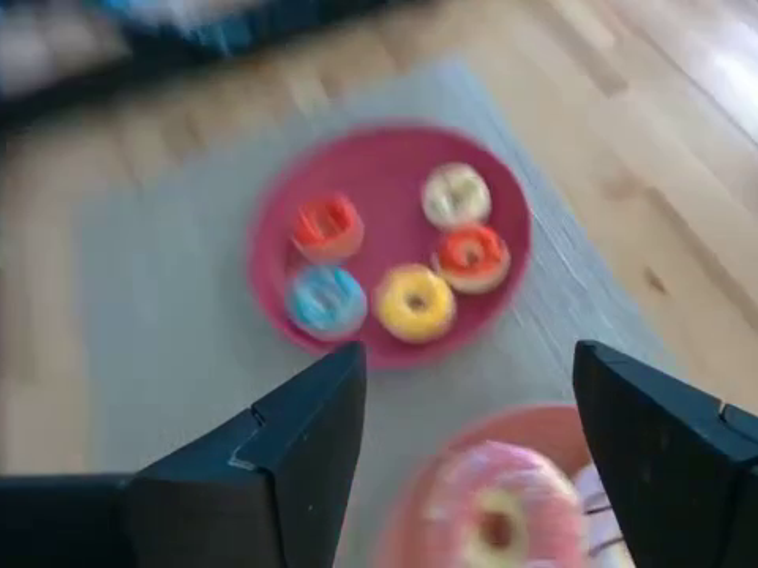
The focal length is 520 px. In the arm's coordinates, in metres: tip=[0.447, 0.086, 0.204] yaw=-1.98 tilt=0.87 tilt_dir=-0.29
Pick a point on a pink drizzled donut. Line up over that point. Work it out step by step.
Pink drizzled donut: at (504, 513)
Going straight down, the gripper lands at: (497, 482)
Offset right in the picture: about 0.003 m
Offset up in the picture: about -0.014 m
Picture right, in the arm's axes = (cos(yaw), sin(yaw)) = (cos(-1.98), sin(-1.98)) = (-0.398, -0.917)
Picture up, in the arm's axes = (-sin(yaw), cos(yaw)) = (0.917, -0.398)
Move = offset right * picture right + offset up * picture up = 0.003 * (-0.398, -0.917) + (-0.014) * (0.917, -0.398) = (-0.014, 0.003) m
Goal = tip + move = (0.447, 0.086) + (-0.014, 0.003) = (0.433, 0.089) m
Distance to move = sqrt((-0.014)^2 + 0.003^2) = 0.014 m
Lined up before the move (within 0.02 m)? 0.014 < 0.02, so yes
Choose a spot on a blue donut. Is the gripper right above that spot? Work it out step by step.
Blue donut: at (326, 300)
Going straight down, the gripper lands at: (497, 482)
Offset right in the picture: about -0.108 m
Offset up in the picture: about 0.119 m
Picture right, in the arm's axes = (cos(yaw), sin(yaw)) = (cos(-1.98), sin(-1.98)) = (-0.398, -0.917)
Picture up, in the arm's axes = (-sin(yaw), cos(yaw)) = (0.917, -0.398)
Move = offset right * picture right + offset up * picture up = -0.108 * (-0.398, -0.917) + 0.119 * (0.917, -0.398) = (0.152, 0.052) m
Goal = tip + move = (0.447, 0.086) + (0.152, 0.052) = (0.599, 0.138) m
Distance to move = sqrt(0.152^2 + 0.052^2) = 0.161 m
Lined up (within 0.02 m)? 0.161 >= 0.02, so no
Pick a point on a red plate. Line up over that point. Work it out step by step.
Red plate: at (375, 164)
Going straight down, the gripper lands at: (497, 482)
Offset right in the picture: about -0.084 m
Offset up in the picture: about 0.242 m
Picture right, in the arm's axes = (cos(yaw), sin(yaw)) = (cos(-1.98), sin(-1.98)) = (-0.398, -0.917)
Picture up, in the arm's axes = (-sin(yaw), cos(yaw)) = (0.917, -0.398)
Move = offset right * picture right + offset up * picture up = -0.084 * (-0.398, -0.917) + 0.242 * (0.917, -0.398) = (0.255, -0.019) m
Goal = tip + move = (0.447, 0.086) + (0.255, -0.019) = (0.702, 0.067) m
Distance to move = sqrt(0.255^2 + (-0.019)^2) = 0.256 m
Lined up before the move (within 0.02 m)? 0.256 >= 0.02, so no
